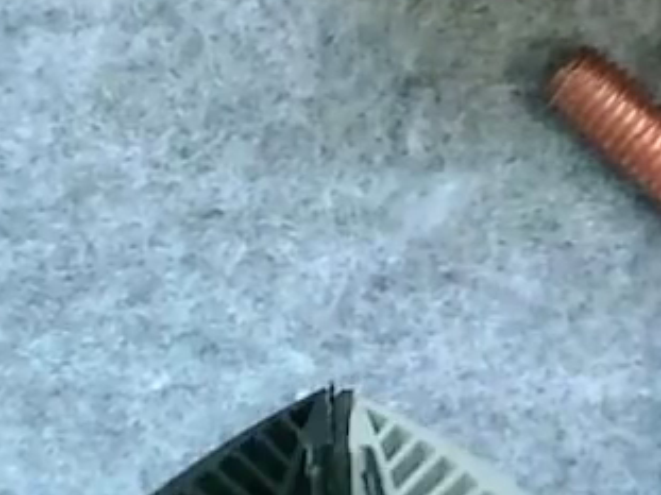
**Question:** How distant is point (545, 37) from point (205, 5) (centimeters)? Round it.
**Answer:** 5cm

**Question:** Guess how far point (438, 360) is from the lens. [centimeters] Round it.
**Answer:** 13cm

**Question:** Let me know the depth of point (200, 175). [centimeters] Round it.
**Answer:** 14cm

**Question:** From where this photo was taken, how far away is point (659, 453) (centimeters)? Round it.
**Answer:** 13cm

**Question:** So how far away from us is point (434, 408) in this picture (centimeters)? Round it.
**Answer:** 13cm

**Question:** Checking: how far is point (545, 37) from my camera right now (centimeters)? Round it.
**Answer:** 13cm

